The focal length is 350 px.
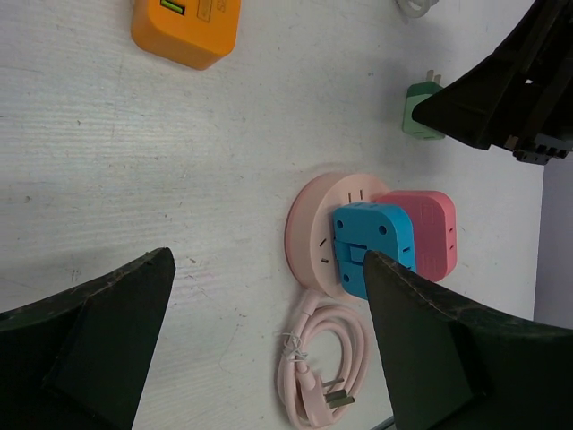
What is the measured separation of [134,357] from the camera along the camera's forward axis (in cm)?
11.3

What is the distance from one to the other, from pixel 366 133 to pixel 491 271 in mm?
307

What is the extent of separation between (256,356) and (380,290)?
16.5 centimetres

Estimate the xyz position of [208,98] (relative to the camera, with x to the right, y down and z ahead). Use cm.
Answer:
(-4.5, -7.5, 22.2)

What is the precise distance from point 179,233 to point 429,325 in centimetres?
16.9

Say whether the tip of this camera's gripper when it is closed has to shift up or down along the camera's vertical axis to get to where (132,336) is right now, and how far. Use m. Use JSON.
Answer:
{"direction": "down", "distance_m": 0.021}

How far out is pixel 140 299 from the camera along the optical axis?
11.8cm

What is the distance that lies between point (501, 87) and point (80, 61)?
0.25m

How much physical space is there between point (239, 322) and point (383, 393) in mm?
201

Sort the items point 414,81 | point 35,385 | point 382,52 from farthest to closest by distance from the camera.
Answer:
point 414,81, point 382,52, point 35,385

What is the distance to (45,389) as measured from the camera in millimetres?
72

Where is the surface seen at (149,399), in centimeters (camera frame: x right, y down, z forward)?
(-8.1, 11.4, 21.8)

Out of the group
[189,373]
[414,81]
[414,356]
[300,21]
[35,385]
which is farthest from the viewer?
[414,81]

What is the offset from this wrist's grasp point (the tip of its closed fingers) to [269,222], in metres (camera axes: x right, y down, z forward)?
(-0.002, -0.014, 0.108)

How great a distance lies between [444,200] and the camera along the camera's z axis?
239 millimetres

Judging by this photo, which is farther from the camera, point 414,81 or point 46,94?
point 414,81

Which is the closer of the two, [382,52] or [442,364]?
[442,364]

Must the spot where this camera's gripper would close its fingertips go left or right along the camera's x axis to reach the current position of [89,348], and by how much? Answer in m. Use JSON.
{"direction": "left", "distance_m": 0.043}

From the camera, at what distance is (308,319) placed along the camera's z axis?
278 mm

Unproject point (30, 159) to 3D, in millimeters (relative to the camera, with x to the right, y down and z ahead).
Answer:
(-123, -29, 172)

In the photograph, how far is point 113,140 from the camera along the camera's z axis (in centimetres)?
19.2

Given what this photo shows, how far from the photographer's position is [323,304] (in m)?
0.30

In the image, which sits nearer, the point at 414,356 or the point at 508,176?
the point at 414,356

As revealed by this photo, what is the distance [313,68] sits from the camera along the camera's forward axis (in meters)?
0.27

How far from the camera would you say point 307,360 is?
0.958ft

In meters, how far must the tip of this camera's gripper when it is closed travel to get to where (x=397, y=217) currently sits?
0.10

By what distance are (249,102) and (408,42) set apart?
190mm
